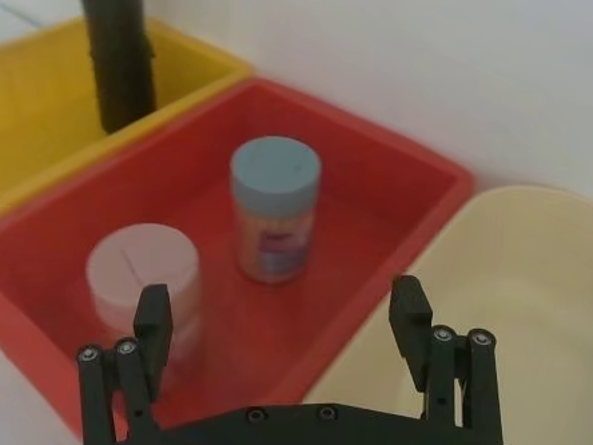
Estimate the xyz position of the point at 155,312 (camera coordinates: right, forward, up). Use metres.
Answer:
(-0.043, 0.161, -0.027)

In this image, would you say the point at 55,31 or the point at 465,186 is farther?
the point at 55,31

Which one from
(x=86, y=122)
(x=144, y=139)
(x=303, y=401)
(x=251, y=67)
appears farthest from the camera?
(x=86, y=122)

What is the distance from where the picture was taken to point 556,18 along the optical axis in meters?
0.258

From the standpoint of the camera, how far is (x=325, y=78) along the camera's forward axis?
365mm

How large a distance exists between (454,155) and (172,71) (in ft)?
0.785

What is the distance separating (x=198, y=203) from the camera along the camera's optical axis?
1.221 ft

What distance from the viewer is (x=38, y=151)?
402mm

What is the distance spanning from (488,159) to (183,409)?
0.743 ft

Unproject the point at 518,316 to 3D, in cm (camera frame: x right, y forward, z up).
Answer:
(13.3, 32.8, -5.6)

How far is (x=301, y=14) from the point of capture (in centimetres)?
34.7

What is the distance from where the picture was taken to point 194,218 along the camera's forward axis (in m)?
0.363

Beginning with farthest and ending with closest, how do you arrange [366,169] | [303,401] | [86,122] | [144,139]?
[86,122], [366,169], [144,139], [303,401]

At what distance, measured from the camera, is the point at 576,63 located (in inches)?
10.44

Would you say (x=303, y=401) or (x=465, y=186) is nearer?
(x=303, y=401)

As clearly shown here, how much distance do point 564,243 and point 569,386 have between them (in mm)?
78

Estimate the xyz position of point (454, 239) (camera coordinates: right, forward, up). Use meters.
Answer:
(0.083, 0.285, -0.009)

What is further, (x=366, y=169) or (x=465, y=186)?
(x=366, y=169)

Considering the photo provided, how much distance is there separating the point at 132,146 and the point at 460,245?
0.199 m

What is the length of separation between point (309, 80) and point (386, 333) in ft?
0.650

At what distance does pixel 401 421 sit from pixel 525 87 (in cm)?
23.0

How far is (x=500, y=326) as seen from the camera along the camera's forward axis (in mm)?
322

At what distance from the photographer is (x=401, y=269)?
257 mm
